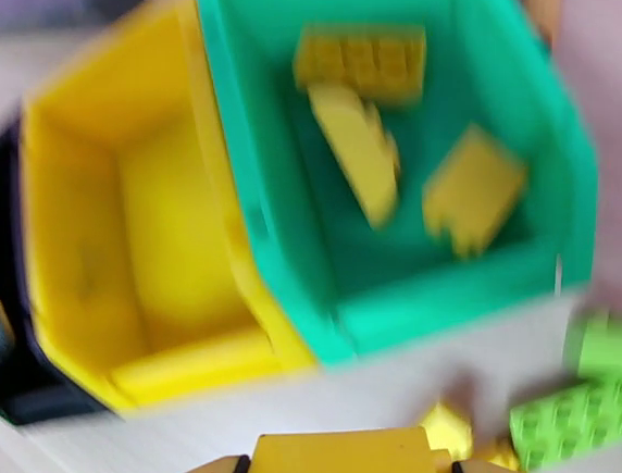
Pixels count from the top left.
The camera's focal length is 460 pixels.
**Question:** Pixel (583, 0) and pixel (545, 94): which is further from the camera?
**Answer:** pixel (583, 0)

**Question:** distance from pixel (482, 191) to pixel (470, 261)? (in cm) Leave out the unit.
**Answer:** 4.1

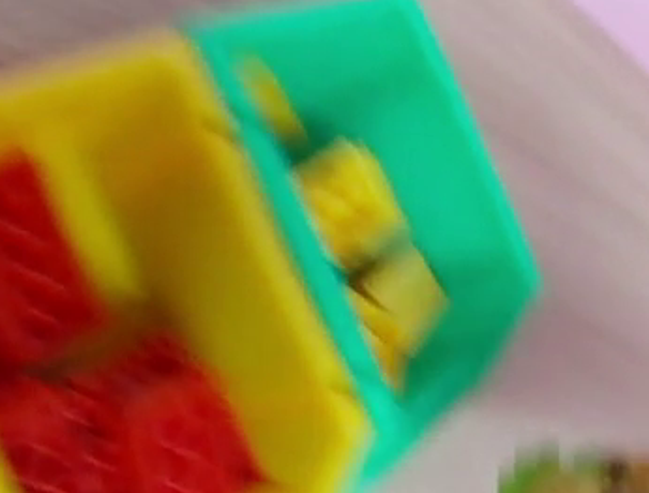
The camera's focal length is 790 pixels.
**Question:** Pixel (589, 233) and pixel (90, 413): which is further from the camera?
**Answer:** pixel (589, 233)

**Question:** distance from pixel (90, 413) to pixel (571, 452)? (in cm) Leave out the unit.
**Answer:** 33.0

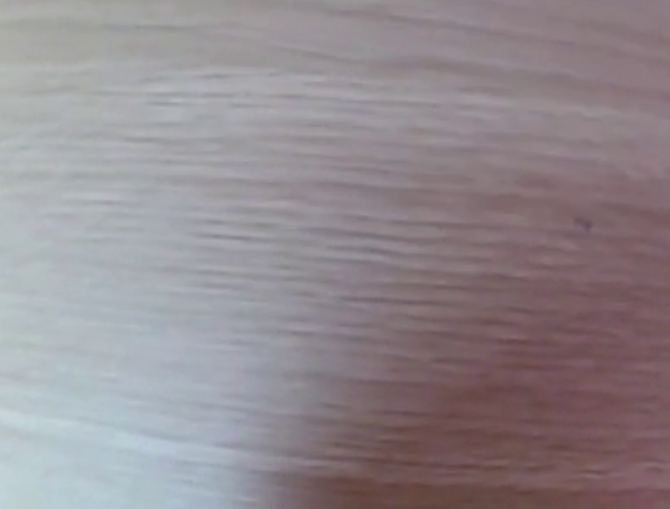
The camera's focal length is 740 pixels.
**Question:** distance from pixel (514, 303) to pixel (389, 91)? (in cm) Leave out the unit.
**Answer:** 2.9

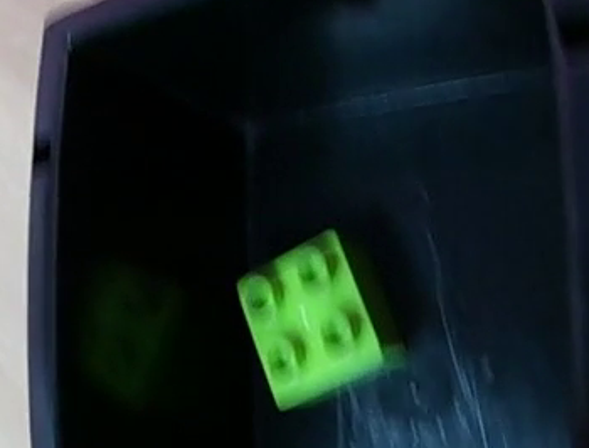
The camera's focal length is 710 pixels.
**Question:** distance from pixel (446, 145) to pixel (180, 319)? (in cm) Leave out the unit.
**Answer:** 8.3

